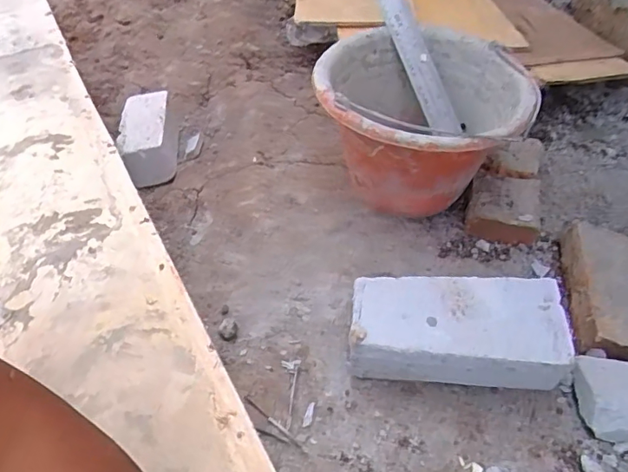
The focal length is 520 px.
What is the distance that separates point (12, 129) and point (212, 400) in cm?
61.4

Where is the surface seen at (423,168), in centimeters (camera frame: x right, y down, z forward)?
(12.1, -7.4, 57.8)

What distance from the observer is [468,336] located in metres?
0.48

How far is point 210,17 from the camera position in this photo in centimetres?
127.0

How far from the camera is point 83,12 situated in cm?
142.7

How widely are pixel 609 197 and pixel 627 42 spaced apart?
0.33 meters

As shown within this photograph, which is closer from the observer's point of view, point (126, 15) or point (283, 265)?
point (283, 265)

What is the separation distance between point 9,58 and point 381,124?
0.87 meters

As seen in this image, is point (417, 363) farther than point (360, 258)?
No

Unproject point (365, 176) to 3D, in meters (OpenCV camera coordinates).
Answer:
(0.062, -0.072, 0.633)

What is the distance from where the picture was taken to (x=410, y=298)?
0.51 metres

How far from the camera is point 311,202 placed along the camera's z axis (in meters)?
0.70

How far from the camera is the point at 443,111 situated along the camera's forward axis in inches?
27.15

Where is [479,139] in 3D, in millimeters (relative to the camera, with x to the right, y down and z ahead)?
(165, -97, 523)

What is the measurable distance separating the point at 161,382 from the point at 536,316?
1.156 ft

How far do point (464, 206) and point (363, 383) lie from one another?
11.57 inches

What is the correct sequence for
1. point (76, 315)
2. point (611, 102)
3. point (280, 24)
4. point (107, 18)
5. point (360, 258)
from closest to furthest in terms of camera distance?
point (76, 315)
point (360, 258)
point (611, 102)
point (280, 24)
point (107, 18)

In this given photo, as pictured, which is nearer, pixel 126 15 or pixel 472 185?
pixel 472 185

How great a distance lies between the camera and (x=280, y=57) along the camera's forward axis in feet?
3.54

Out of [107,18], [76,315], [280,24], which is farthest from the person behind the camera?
[107,18]

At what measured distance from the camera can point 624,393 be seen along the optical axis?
0.49 meters

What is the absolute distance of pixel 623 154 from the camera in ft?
2.59

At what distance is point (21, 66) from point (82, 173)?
0.46 m
